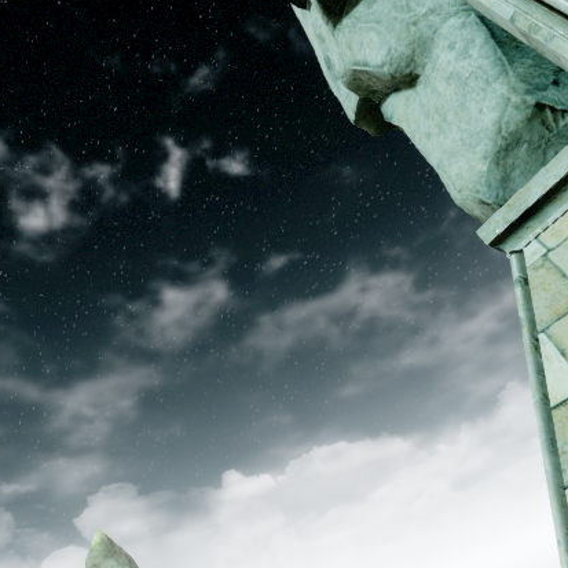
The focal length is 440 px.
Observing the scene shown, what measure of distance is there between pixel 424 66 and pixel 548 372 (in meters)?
4.21

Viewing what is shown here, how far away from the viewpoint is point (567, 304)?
2708 mm

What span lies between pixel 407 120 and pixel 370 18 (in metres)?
1.37

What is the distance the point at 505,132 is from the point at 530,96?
0.37 m

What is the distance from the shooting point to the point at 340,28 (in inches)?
254

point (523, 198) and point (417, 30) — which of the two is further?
point (417, 30)

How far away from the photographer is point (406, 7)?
5.46 metres

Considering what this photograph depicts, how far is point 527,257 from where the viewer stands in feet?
9.71

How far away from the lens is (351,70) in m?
6.57

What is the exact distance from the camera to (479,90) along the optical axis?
4761 mm

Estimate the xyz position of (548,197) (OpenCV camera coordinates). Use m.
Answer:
(1.75, -0.56, 2.89)

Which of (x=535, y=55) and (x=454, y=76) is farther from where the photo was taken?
(x=454, y=76)

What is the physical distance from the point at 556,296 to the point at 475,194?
2.37m

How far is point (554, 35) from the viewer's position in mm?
3173

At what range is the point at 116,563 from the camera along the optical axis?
39730mm

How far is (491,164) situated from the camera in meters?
4.69

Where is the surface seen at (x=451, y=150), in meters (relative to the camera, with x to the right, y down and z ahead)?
(1.98, -1.54, 5.17)

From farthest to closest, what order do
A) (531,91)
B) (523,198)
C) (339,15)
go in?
(339,15) → (531,91) → (523,198)

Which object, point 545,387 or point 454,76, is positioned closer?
point 545,387

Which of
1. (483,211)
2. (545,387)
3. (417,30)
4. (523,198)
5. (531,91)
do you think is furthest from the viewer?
(417,30)

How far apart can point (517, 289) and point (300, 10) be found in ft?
27.2

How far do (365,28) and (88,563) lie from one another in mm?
47923

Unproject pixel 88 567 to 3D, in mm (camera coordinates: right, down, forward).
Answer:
(-17509, 25660, 39011)
